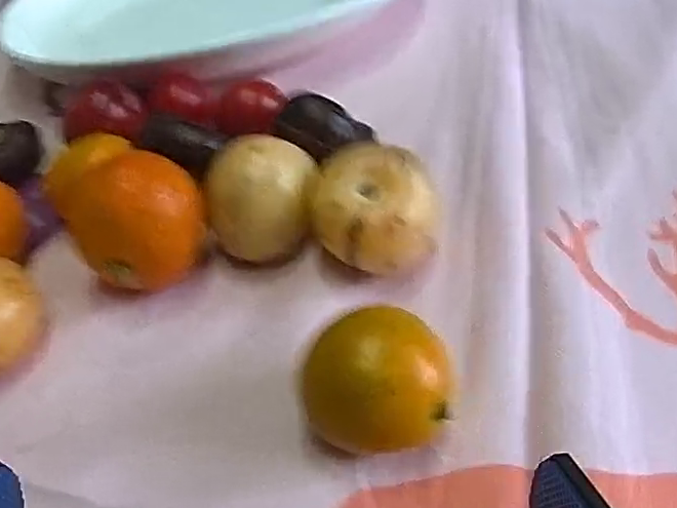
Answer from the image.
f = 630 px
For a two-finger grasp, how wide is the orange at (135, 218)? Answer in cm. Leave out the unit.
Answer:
4.4
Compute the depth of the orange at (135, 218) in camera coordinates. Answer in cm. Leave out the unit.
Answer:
18.8
